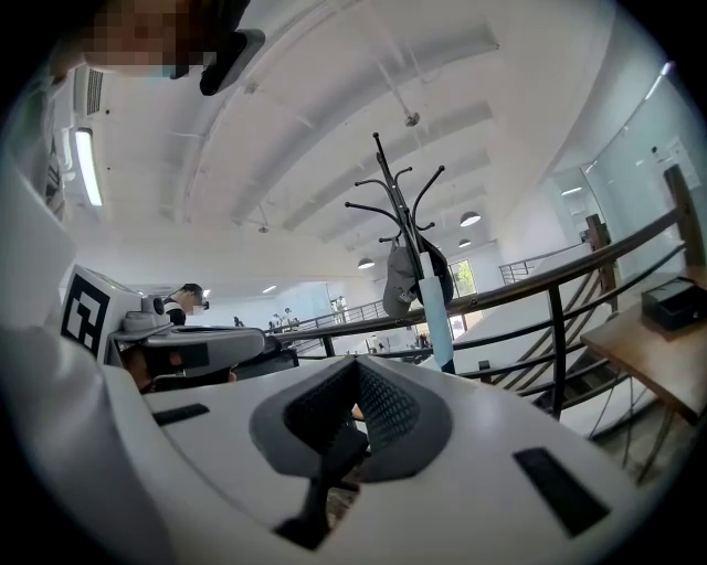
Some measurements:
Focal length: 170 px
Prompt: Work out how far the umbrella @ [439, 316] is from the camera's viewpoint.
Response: About 46.4 centimetres.

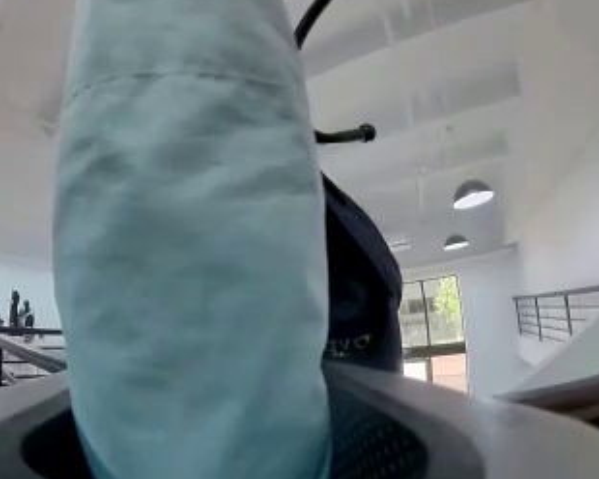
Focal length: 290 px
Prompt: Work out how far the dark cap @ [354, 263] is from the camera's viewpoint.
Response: About 23.7 centimetres.

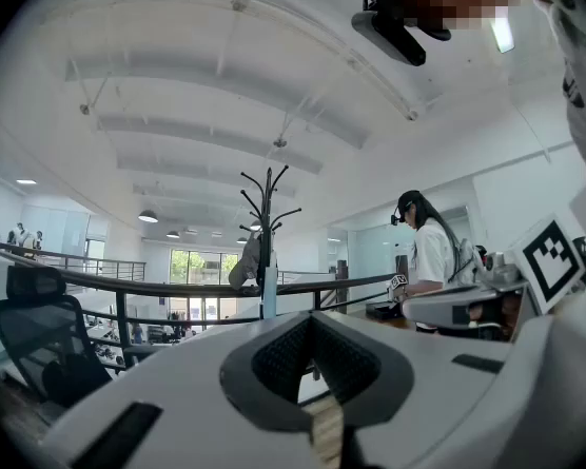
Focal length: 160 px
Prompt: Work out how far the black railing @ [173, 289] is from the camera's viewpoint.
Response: About 84.8 centimetres.

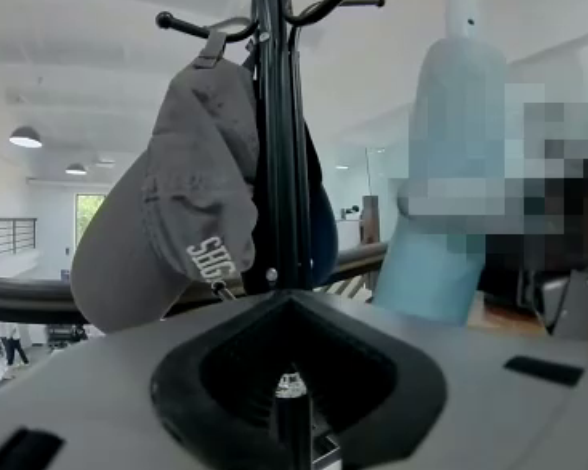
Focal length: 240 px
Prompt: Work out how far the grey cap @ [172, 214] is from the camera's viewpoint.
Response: About 15.2 centimetres.

